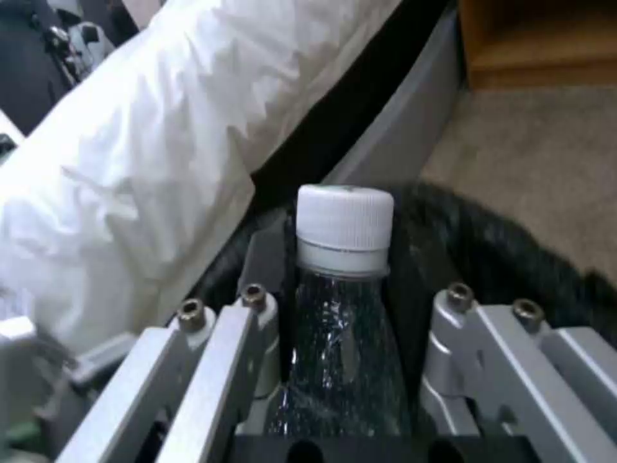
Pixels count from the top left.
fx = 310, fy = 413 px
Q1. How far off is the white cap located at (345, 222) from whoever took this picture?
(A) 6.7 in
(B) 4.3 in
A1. B

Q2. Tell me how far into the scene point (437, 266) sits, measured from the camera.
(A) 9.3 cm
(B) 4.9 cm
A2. A

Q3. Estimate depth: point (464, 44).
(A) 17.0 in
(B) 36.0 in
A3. B

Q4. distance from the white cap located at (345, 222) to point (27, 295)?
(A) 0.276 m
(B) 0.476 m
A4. B

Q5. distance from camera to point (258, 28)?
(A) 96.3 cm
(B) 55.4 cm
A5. B

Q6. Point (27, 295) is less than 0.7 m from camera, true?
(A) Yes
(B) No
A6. A

